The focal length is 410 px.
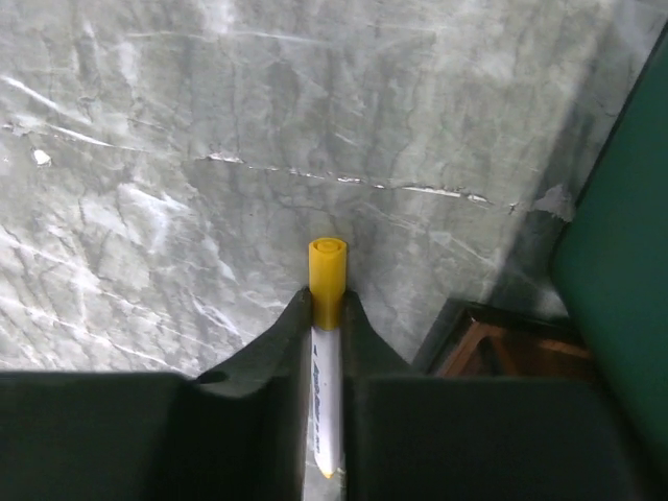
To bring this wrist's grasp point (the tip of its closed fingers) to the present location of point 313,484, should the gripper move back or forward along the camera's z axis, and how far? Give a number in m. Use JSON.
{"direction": "forward", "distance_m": 0.064}

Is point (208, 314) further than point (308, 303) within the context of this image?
Yes

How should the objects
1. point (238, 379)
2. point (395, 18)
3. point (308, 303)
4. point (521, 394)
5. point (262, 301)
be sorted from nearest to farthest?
1. point (521, 394)
2. point (238, 379)
3. point (395, 18)
4. point (308, 303)
5. point (262, 301)

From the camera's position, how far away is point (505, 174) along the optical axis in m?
0.127

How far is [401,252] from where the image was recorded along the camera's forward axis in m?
0.141

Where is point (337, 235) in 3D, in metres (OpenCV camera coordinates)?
(-0.001, -0.004, 0.138)

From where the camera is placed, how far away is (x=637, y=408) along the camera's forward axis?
8.9 centimetres

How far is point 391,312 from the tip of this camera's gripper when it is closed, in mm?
25

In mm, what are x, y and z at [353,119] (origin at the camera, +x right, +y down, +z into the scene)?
(3, -37, 118)

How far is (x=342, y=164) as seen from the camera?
0.125 m

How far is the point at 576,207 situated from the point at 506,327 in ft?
0.148

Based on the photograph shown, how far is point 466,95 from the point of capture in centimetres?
11.5

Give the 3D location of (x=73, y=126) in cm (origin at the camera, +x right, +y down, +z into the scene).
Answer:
(-7.9, -3.6, 11.9)

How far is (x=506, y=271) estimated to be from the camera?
0.476ft

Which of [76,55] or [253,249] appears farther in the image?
[253,249]

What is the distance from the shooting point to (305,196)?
131mm

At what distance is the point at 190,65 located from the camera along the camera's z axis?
11.1cm

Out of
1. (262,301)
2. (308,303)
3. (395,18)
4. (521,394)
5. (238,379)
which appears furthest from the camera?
(262,301)

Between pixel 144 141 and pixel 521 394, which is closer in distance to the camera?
pixel 521 394

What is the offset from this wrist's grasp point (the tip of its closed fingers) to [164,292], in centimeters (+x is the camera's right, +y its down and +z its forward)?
(-6.0, -0.2, 0.1)

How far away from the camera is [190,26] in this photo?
10.6 centimetres

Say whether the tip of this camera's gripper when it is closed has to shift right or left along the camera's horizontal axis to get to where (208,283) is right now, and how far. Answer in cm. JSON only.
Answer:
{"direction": "left", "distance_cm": 4.3}

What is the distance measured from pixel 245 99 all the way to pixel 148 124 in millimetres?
30

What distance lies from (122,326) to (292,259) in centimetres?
7.5

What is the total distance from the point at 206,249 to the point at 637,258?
125mm

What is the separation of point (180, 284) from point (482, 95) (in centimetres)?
11.8

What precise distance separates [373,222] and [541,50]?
67 millimetres
